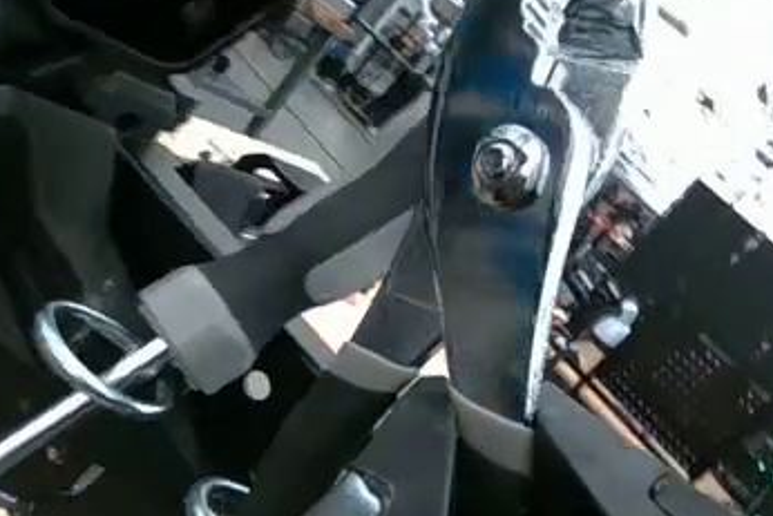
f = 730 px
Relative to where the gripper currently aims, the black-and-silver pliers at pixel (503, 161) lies 0.1 cm right and 3.8 cm up.
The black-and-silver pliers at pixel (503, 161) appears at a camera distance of 9.0 cm.
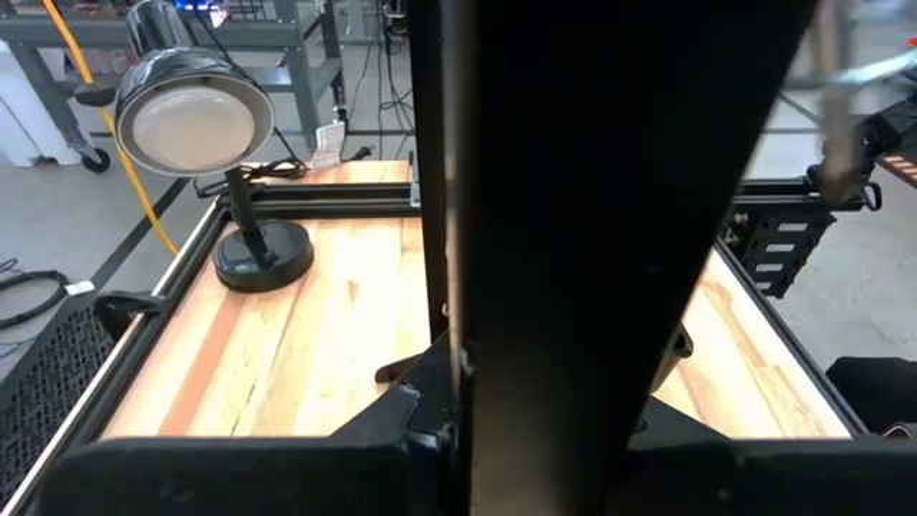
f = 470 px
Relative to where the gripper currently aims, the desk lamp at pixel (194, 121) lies 25.1 cm left and 3.3 cm up.
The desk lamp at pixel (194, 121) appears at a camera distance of 41.0 cm.
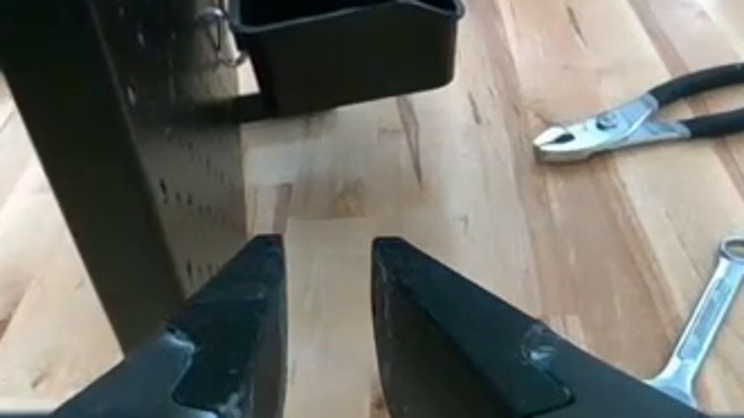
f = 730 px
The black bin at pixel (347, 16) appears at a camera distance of 33.0 cm.
